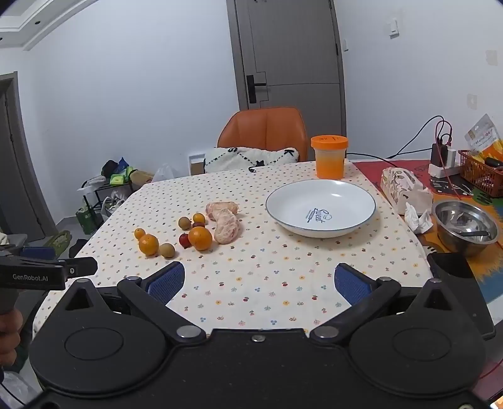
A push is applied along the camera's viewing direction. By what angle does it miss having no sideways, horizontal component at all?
63 deg
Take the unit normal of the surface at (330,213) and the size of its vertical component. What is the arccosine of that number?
3 deg
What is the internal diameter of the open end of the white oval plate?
19 centimeters
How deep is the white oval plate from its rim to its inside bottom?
3 centimeters
